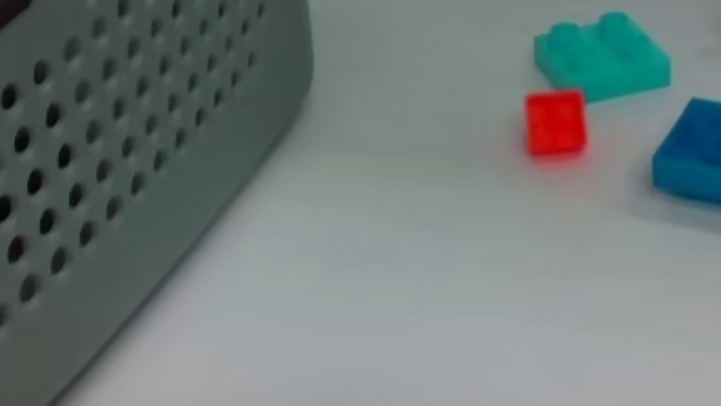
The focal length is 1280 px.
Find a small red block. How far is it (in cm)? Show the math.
Location: (558, 129)
Endpoints: (554, 94), (558, 152)
Size in pixels = √((558 − 554)² + (152 − 94)²) = 58 px
True size ≈ 1.6 cm
Distance from the camera = focal length × true size / size in pixels = 1280 × 1.6 / 58 = 35.3 cm
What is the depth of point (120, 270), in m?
0.298
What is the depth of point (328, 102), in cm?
39.9
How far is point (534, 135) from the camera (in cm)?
35.4
